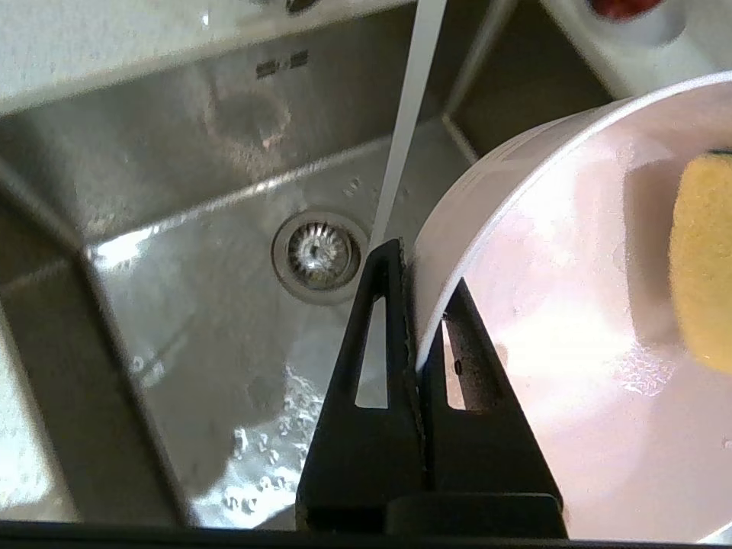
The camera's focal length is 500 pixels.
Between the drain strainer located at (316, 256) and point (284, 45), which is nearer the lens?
point (284, 45)

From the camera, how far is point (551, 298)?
16.6 cm

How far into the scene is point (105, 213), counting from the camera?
48.0 cm

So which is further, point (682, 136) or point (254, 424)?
point (254, 424)

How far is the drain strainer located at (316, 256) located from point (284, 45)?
22.7 cm

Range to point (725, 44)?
42.7 cm

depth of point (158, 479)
43.3 cm

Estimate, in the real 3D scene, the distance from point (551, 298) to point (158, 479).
40.3 cm

